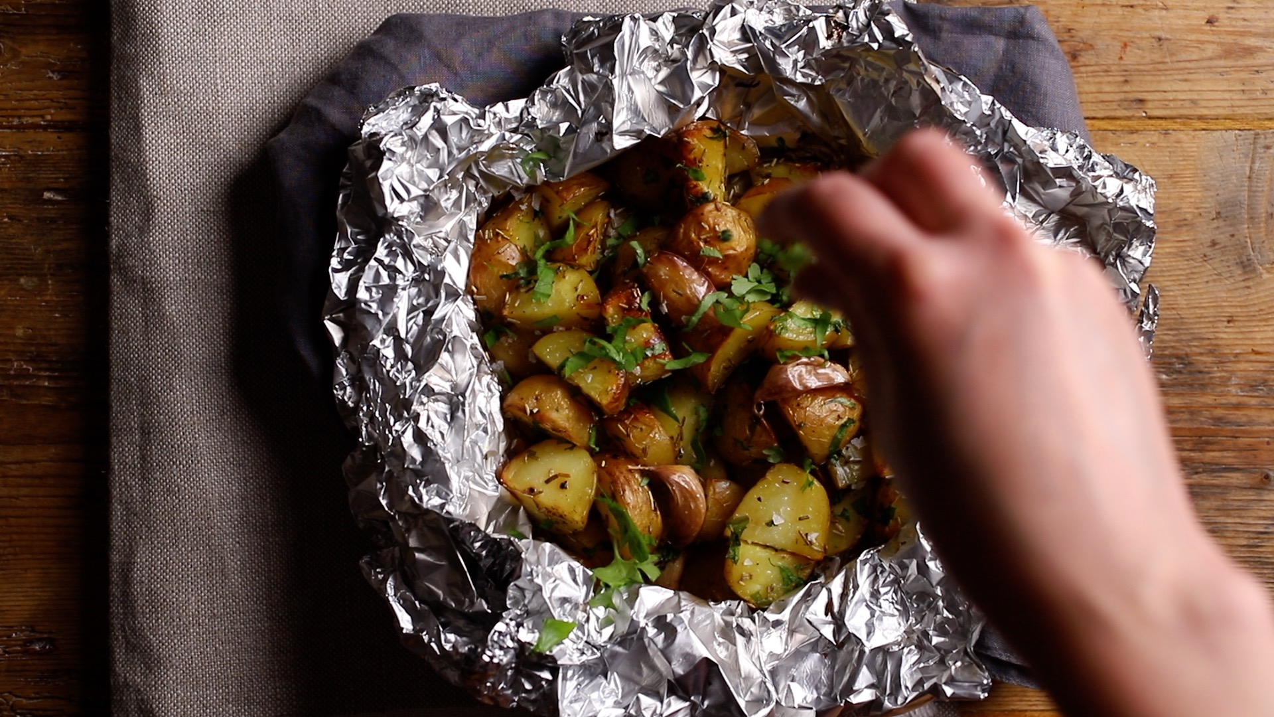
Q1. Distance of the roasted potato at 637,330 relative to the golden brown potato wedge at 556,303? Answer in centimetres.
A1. 2.8 cm.

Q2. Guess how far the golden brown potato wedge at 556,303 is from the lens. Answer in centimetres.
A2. 42.1 cm.

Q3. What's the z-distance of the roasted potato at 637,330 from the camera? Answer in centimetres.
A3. 41.8 cm.

